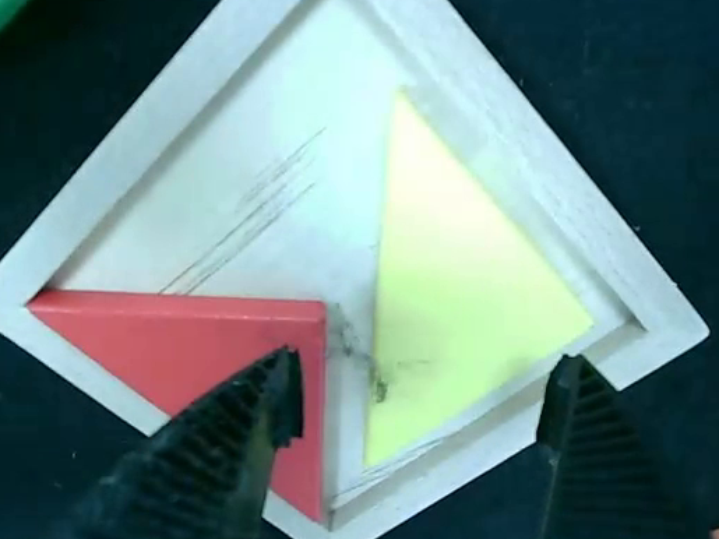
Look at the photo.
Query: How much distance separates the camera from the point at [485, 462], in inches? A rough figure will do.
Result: around 7 inches
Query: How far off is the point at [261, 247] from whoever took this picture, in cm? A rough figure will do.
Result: around 15 centimetres
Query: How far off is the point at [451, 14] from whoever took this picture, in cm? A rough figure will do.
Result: around 12 centimetres
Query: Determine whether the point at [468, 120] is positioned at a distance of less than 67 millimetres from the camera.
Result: no
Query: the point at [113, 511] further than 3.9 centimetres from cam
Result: yes
